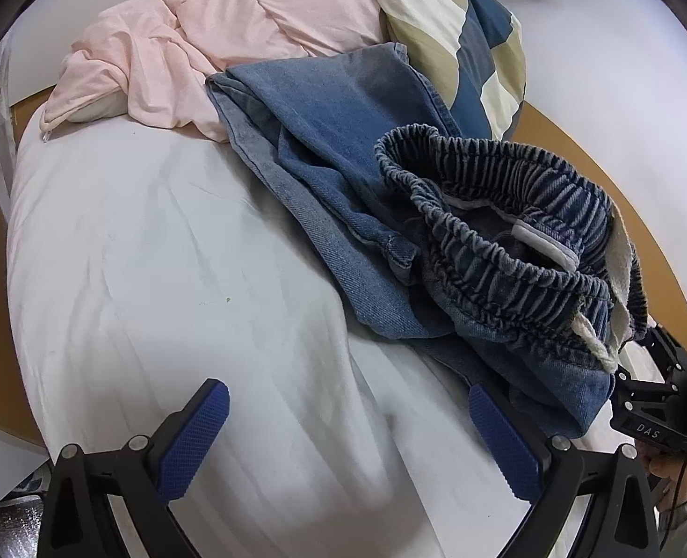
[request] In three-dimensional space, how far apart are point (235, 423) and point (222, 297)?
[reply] 6.7 centimeters
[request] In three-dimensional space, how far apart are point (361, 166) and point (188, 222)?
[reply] 14.7 centimeters
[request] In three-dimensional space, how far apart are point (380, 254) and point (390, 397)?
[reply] 8.1 centimeters
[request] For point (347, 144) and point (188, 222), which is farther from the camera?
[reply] point (347, 144)
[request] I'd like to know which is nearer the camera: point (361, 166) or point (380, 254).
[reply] point (380, 254)
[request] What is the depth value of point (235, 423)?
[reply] 10.5 centimeters
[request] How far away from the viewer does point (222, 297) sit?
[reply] 14.4 centimeters
